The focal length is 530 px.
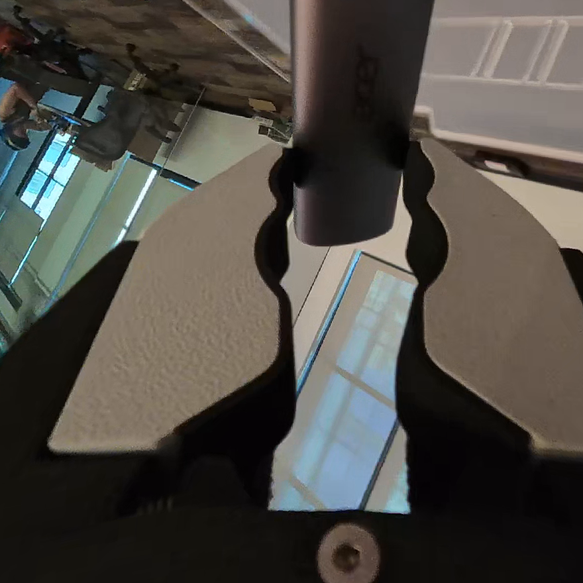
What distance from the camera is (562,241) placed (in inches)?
97.10

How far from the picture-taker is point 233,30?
104.96 inches

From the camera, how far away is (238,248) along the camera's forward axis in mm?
94

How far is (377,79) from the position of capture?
0.107 m

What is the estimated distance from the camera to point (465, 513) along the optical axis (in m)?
0.057

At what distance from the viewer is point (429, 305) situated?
82mm

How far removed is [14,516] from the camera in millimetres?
65

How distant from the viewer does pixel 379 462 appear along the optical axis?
9.905ft

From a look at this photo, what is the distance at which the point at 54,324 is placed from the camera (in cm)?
8.4
